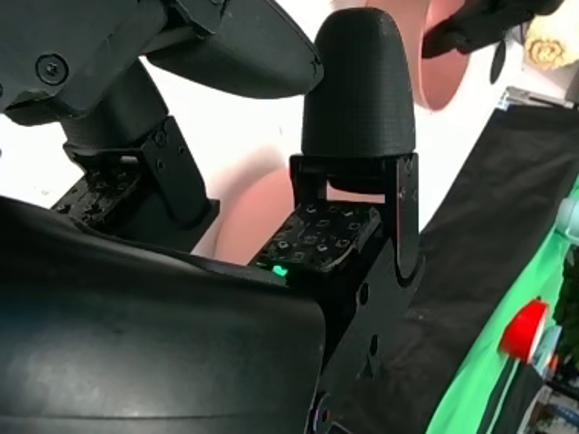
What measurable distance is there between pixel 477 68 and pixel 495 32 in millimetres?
350

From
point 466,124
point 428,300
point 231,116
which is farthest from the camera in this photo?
point 428,300

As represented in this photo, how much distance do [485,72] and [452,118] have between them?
92 mm

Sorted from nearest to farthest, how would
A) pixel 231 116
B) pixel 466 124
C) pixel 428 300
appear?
pixel 231 116
pixel 466 124
pixel 428 300

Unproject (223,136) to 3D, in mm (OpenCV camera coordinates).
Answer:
(-36, -44, 334)

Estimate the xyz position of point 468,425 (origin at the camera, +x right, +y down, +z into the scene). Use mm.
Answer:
(258, 300, 874)

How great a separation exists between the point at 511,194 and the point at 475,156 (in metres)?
0.084

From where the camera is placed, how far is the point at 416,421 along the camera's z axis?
0.827 m

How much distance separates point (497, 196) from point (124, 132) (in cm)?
91.5

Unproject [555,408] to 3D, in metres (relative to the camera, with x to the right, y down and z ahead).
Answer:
(2.076, 1.500, 4.671)

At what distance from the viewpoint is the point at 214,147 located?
0.331 m

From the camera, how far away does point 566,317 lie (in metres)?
3.655

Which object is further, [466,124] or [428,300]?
[428,300]

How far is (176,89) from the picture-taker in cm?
29.0

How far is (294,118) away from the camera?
39.2cm

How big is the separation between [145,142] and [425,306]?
821 millimetres

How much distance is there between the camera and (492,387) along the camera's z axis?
3.012 feet

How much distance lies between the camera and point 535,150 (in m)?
0.981

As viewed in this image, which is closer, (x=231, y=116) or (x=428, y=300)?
(x=231, y=116)

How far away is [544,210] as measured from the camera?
3.108 ft

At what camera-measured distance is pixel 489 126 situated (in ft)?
3.264

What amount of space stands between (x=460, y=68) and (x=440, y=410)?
1.721 feet
